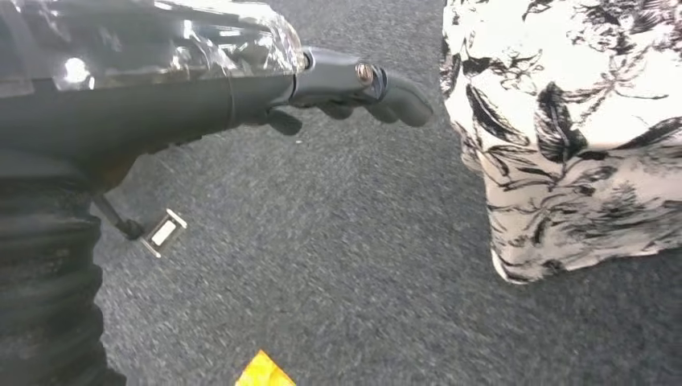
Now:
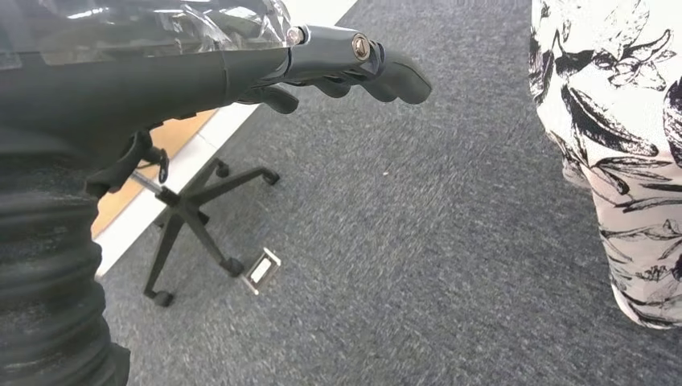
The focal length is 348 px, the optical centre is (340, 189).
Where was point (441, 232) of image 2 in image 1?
[347, 199]
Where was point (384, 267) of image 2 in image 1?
[293, 230]
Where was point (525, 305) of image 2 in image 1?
[412, 262]
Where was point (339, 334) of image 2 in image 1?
[246, 293]
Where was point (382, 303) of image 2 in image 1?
[289, 263]
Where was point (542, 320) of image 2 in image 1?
[424, 274]
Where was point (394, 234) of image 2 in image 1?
[304, 200]
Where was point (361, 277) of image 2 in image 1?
[270, 240]
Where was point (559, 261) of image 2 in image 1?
[441, 226]
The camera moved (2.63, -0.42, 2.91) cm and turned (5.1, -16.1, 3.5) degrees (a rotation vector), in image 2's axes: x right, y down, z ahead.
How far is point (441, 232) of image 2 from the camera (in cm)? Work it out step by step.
Match in image 1: (347, 199)
Lens distortion: small
Without the rotation = (347, 199) rotated by (-5.1, 16.1, -3.5) degrees = (450, 228)
Shift in x = 450 - 441 = 9 px, too small to triangulate
Depth by eye ≈ 65.8 cm
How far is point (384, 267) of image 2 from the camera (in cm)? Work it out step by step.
Match in image 1: (293, 230)
Lens distortion: small
Without the rotation = (293, 230) rotated by (-5.1, 16.1, -3.5) degrees = (395, 262)
Shift in x = 395 - 384 = 11 px
Pixels from centre = 395 - 340 = 55 px
Depth = (focal length · move right - pixels from centre · move ahead) / shift = (348 · 2.63 - 55 · 2.91) / 11 = (915.24 - 160.05) / 11 = 755.19 / 11 = 68.7 cm
